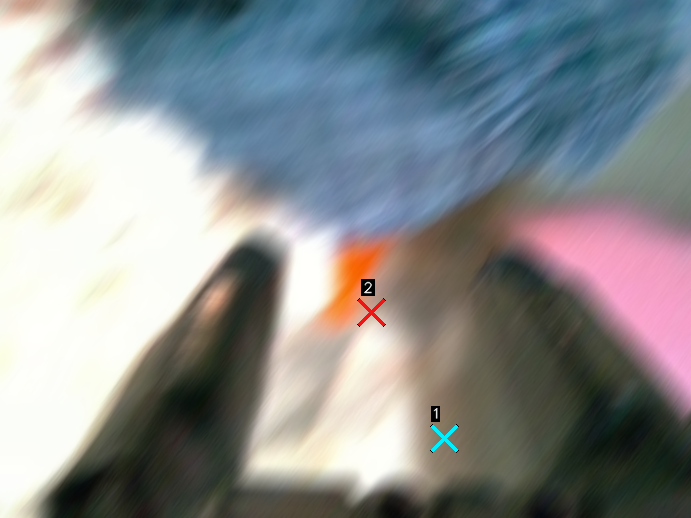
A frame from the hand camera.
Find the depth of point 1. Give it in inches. 32.7
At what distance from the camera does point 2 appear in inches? 39.2
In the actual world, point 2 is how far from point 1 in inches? 11.8
